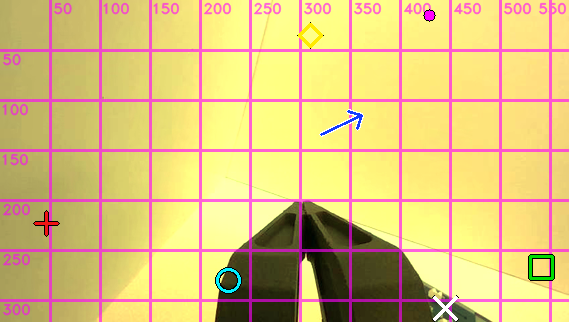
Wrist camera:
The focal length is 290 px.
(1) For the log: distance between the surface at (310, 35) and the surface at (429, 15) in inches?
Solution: Approx. 9.9 inches
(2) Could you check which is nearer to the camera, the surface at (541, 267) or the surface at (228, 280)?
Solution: The surface at (228, 280)
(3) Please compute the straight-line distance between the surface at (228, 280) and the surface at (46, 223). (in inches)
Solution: Approx. 9.8 inches
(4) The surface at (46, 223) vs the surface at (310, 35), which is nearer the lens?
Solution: The surface at (46, 223)
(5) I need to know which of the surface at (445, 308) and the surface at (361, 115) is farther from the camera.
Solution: The surface at (361, 115)
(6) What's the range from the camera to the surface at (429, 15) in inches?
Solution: Approx. 23.5 inches
